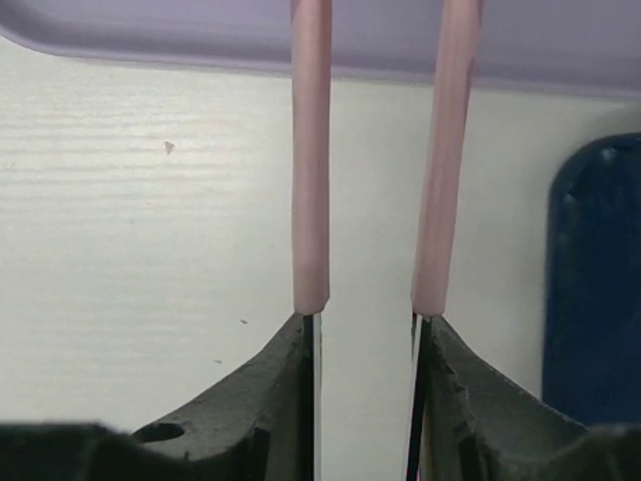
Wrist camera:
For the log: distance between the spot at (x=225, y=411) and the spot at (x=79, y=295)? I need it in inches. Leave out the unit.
6.5

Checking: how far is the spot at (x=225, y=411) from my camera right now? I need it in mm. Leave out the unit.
83

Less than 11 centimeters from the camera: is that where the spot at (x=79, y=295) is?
No

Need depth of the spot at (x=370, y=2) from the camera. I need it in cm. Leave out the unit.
18.7

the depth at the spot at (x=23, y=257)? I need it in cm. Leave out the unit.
22.4

